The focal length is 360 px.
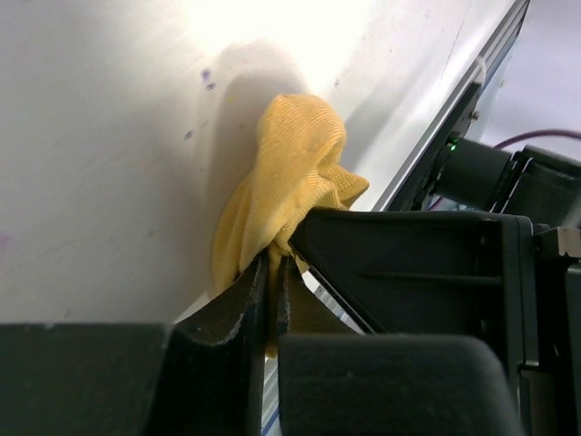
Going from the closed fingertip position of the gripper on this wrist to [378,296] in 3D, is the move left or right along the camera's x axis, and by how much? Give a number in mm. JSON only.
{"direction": "right", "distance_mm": 39}

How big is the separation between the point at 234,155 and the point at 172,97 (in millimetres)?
33

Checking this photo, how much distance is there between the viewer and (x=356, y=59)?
0.16 m

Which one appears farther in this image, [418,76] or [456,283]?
[418,76]

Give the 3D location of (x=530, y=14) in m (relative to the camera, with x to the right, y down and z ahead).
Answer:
(0.326, -0.277, 0.475)

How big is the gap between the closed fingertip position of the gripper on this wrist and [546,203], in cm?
25.6

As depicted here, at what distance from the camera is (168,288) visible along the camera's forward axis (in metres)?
0.12

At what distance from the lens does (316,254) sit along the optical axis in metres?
0.14

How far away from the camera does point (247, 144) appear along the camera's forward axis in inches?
4.86

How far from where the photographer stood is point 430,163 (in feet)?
1.08

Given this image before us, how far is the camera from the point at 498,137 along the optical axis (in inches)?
25.05

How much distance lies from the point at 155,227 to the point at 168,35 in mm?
52

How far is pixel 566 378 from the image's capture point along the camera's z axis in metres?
0.10

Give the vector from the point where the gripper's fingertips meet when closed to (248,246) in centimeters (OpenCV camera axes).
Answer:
(-0.8, -0.8, -2.4)

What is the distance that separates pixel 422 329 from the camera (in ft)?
0.41

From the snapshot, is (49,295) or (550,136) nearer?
(49,295)

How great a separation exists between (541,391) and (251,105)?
0.13m

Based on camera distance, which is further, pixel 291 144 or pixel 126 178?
pixel 291 144

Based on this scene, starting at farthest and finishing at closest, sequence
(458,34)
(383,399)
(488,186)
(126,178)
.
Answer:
(488,186), (458,34), (126,178), (383,399)

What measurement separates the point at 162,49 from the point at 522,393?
5.53 inches

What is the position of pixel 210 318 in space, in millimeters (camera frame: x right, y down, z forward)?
(-18, 22, 81)

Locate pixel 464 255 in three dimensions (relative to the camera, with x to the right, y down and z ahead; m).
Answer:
(0.064, 0.013, 0.130)

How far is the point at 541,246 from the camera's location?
0.12 m

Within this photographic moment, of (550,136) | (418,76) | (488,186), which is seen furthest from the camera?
(550,136)

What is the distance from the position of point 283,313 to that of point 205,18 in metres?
0.08

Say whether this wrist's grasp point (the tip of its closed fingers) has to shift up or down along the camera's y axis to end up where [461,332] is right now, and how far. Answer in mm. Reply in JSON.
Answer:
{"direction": "down", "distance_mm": 22}
